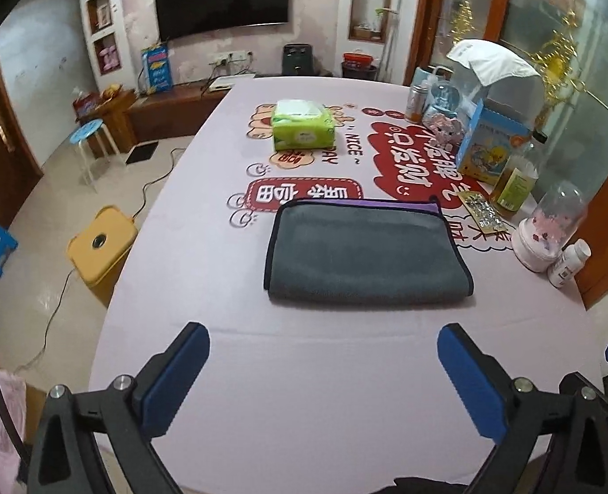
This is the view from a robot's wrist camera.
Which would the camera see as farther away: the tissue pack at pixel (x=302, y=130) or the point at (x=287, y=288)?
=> The tissue pack at pixel (x=302, y=130).
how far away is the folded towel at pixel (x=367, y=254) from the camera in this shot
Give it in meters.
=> Approx. 0.391m.
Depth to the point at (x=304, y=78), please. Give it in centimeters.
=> Approx. 88.6cm.
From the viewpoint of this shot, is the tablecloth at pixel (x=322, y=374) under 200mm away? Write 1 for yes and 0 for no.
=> 0
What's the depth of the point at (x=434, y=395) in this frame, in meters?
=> Approx. 0.275m.
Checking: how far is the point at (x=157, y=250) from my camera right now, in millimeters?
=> Approx. 413mm.
